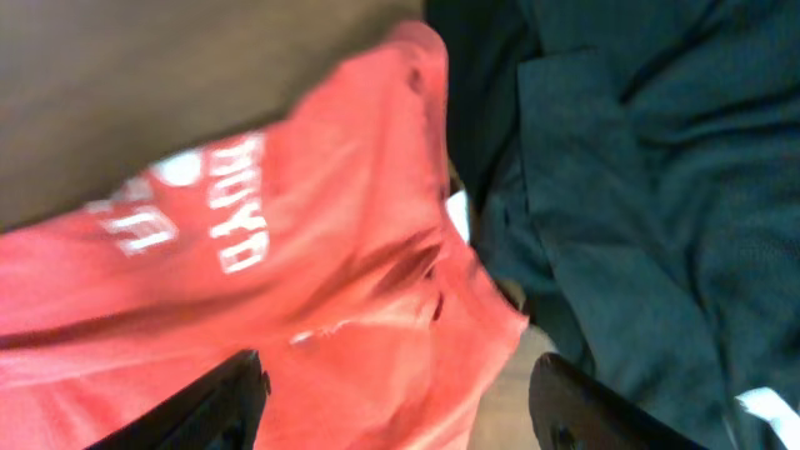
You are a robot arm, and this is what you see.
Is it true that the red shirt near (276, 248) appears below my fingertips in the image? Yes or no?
no
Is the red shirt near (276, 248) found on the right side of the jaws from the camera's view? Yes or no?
no
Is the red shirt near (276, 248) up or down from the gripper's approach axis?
down
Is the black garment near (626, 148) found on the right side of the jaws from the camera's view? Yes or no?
yes
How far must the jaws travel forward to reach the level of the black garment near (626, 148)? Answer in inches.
5.5 inches
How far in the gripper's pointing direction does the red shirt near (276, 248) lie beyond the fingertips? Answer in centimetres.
17.3 centimetres
